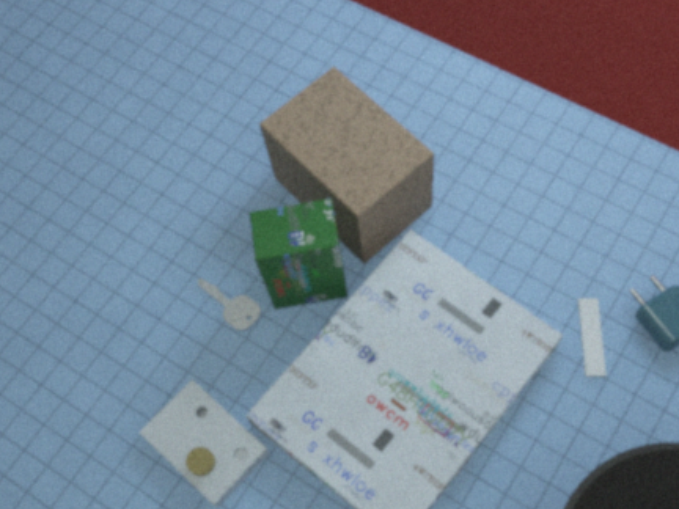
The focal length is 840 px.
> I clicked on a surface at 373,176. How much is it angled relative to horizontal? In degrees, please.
about 0 degrees
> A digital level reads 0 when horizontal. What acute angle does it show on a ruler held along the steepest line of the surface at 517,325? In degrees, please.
about 0 degrees
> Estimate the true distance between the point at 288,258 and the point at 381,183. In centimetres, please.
about 8.7cm
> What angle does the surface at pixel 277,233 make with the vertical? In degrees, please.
about 90 degrees
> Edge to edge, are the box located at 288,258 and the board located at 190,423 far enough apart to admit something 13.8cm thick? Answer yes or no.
no
